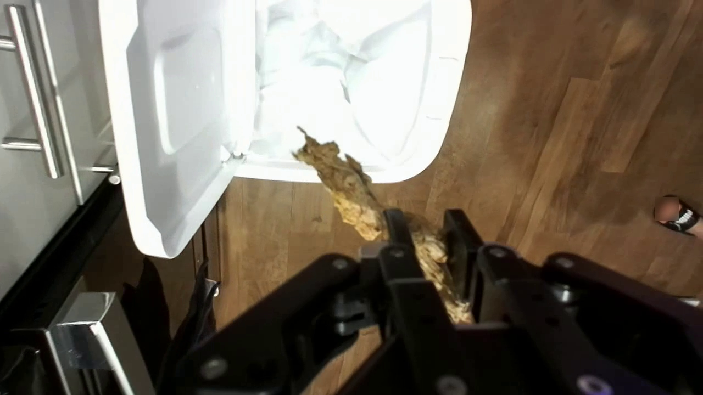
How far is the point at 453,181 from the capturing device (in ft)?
4.47

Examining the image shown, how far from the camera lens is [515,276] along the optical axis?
0.375ft

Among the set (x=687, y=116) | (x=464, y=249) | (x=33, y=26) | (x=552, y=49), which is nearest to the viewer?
(x=464, y=249)

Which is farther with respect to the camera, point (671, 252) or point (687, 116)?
point (671, 252)

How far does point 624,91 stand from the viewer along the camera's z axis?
4.214ft

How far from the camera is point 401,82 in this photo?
628 millimetres

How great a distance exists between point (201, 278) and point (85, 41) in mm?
696

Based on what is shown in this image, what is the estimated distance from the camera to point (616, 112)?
131.7cm

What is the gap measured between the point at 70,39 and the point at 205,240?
71.9 cm

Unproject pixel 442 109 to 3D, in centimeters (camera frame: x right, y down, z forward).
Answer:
(12.8, -13.0, 58.6)

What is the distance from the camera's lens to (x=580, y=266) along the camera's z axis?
0.389 ft

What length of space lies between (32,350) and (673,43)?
1.63 metres

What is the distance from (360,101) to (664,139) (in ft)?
4.13

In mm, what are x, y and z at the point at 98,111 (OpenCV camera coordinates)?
(-283, -97, 447)

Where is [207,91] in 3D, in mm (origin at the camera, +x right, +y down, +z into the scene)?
(-166, -122, 455)

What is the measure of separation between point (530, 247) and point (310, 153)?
154.3cm

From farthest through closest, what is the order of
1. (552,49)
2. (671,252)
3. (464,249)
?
1. (671,252)
2. (552,49)
3. (464,249)

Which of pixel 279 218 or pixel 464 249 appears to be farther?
pixel 279 218

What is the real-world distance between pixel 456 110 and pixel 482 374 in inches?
48.58

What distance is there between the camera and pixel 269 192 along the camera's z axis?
49.68 inches

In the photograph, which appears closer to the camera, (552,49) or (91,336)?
(91,336)

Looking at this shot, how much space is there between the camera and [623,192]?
1492 mm

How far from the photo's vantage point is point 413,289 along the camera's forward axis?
101 mm
